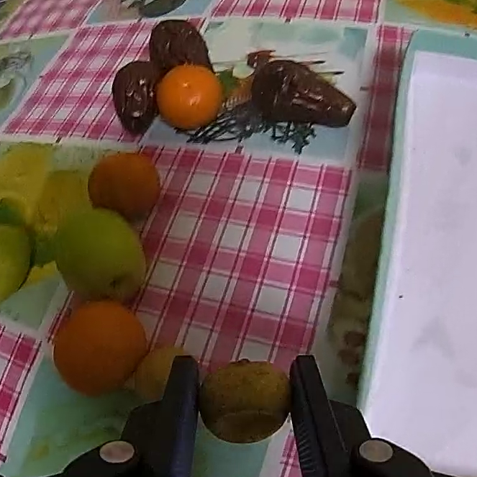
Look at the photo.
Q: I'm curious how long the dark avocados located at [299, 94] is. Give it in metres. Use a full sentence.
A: In real life, the dark avocados located at [299, 94] is about 0.052m long.
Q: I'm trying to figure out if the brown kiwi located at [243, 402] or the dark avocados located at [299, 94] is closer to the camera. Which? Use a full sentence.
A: Of the brown kiwi located at [243, 402] and the dark avocados located at [299, 94], the one in front from the camera's view is the brown kiwi.
